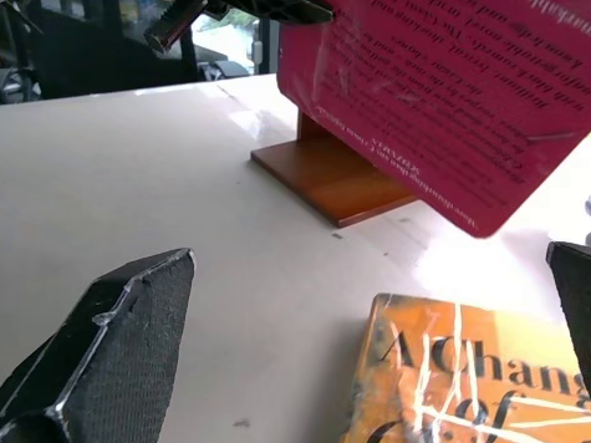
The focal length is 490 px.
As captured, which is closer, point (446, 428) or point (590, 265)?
point (590, 265)

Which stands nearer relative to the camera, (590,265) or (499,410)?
(590,265)

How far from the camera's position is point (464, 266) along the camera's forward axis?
37.3cm

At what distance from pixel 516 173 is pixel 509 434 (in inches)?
4.82

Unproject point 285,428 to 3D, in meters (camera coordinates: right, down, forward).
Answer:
(-0.005, 0.106, 0.252)

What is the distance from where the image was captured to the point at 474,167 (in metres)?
0.25

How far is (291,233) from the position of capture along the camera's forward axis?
1.328 feet

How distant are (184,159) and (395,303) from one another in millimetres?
293

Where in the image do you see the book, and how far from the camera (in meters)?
[505, 47], 0.204 meters

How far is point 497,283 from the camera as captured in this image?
35.7 cm

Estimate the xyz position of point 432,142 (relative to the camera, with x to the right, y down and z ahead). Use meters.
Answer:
(0.075, -0.043, 0.263)

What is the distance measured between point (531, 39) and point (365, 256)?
218mm

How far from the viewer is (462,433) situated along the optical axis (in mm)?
220

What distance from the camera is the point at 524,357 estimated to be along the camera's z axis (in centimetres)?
25.5

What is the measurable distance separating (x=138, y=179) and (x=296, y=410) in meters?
0.29

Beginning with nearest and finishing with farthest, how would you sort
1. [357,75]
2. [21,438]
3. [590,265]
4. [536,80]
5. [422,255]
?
[21,438] < [590,265] < [536,80] < [357,75] < [422,255]

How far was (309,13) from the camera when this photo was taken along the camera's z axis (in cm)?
26.8

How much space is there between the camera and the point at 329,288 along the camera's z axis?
34.8 cm
